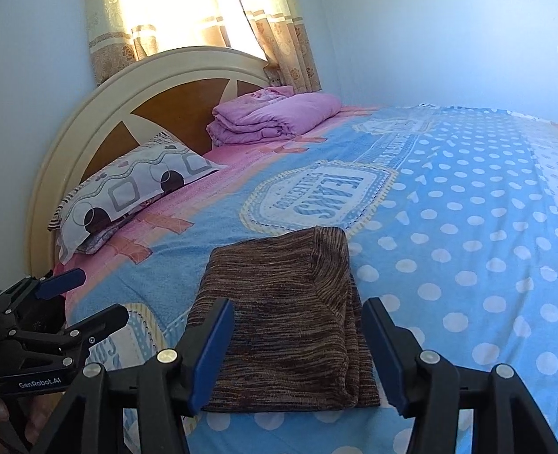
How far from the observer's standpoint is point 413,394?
6.3 cm

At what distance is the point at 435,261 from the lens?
33.2cm

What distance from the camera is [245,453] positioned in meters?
0.187

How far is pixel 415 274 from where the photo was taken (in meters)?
0.326

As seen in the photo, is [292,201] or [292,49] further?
[292,49]

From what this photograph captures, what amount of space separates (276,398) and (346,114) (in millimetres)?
1332

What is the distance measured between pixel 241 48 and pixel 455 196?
1393 millimetres

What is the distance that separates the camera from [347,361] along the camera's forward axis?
0.209 meters

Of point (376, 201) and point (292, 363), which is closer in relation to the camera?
point (292, 363)

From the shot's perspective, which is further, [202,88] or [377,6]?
[377,6]

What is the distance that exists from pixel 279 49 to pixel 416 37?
3.796ft

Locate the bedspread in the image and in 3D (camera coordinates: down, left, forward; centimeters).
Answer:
(492,237), at (1.5, -32.8, 32.4)

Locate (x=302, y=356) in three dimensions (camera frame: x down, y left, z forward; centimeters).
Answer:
(12.5, -2.2, 24.1)

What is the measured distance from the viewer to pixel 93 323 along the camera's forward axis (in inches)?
5.60

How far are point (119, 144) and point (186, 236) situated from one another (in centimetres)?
69.4

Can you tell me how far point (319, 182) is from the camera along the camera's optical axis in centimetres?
62.7

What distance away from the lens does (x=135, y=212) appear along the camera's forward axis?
739 mm

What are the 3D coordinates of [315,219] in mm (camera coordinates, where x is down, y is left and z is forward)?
(-14, -67, 500)
